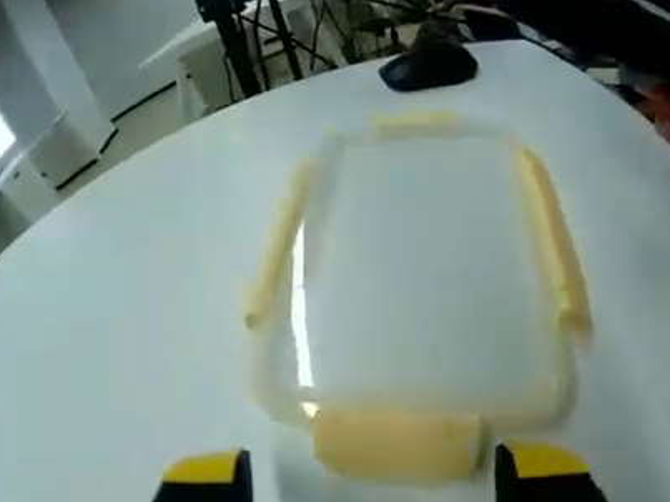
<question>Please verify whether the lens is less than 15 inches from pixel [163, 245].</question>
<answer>Yep</answer>
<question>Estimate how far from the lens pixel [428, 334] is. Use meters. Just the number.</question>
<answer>0.143</answer>
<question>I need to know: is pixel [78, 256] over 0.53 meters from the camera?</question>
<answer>Nope</answer>
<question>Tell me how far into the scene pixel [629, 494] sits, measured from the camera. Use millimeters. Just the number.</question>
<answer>71</answer>
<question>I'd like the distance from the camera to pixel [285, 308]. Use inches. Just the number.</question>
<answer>6.9</answer>
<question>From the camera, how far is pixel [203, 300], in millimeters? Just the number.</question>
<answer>195</answer>
